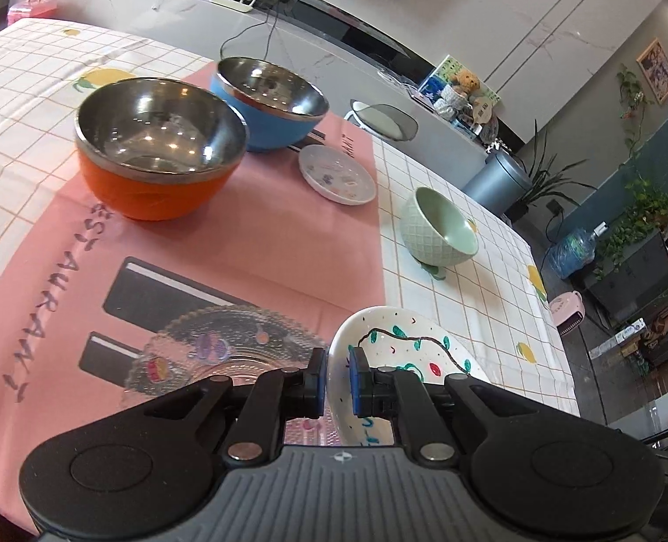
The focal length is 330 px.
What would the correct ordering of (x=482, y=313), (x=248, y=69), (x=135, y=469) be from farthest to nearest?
(x=482, y=313), (x=248, y=69), (x=135, y=469)

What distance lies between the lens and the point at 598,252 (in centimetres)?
198.0

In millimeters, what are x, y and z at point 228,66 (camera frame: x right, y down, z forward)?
(-111, -213, 281)

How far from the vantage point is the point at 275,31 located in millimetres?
1110

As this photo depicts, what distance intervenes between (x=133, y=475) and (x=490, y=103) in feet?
6.25

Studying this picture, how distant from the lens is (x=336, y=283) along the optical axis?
0.27m

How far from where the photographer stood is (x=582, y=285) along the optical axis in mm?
2139

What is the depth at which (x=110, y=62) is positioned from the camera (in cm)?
28.8

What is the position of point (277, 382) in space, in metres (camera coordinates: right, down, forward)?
(-0.017, 0.034, 0.095)

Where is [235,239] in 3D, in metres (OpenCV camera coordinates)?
(-0.076, -0.024, 0.243)

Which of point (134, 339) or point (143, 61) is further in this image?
point (143, 61)

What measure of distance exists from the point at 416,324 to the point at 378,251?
145 millimetres

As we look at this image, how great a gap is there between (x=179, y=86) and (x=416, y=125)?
3.640ft

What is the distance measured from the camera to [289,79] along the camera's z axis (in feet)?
1.06

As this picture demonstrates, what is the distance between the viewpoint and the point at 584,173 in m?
1.68

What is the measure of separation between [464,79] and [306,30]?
814mm

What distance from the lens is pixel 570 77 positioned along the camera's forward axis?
1.24 meters

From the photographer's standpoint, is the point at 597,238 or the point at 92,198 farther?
the point at 597,238

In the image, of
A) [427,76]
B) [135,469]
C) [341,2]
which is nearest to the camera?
[135,469]

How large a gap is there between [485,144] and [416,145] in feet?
1.45

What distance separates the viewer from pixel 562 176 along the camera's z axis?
1592mm

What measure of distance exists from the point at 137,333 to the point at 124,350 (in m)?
0.01

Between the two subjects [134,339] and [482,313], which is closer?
[134,339]
